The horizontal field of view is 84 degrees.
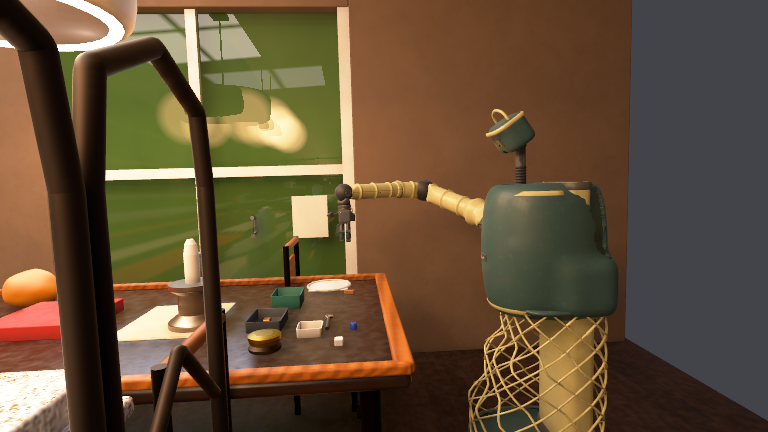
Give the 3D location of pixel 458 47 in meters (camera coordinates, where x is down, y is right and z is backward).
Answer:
(-1.195, 0.528, -3.027)

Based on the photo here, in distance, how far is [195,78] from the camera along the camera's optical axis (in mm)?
2961

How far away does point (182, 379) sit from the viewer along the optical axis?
1180 millimetres

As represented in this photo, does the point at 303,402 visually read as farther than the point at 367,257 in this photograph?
No

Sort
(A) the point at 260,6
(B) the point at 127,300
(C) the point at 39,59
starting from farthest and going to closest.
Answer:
(A) the point at 260,6 → (B) the point at 127,300 → (C) the point at 39,59

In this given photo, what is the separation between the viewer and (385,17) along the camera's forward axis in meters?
2.976

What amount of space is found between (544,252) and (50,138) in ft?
4.744

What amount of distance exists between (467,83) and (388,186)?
52.03 inches

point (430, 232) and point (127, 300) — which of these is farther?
point (430, 232)

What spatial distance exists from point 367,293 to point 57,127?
6.038 ft

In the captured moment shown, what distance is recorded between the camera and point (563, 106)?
3.115m

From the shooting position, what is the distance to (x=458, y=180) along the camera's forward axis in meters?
3.107

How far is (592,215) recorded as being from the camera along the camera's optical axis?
1644 millimetres

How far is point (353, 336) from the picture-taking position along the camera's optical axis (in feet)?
5.070

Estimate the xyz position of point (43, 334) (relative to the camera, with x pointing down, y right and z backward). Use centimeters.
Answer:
(44.2, -126.9, -159.2)

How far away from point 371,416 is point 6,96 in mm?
3252

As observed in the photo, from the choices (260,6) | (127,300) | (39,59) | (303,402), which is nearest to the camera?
(39,59)

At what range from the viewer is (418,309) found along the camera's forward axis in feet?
10.391

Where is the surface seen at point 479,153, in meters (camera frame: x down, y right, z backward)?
(-0.454, 0.693, -3.101)

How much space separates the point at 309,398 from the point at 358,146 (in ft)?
5.517

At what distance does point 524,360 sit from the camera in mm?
3020

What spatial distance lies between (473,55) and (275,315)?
2283mm
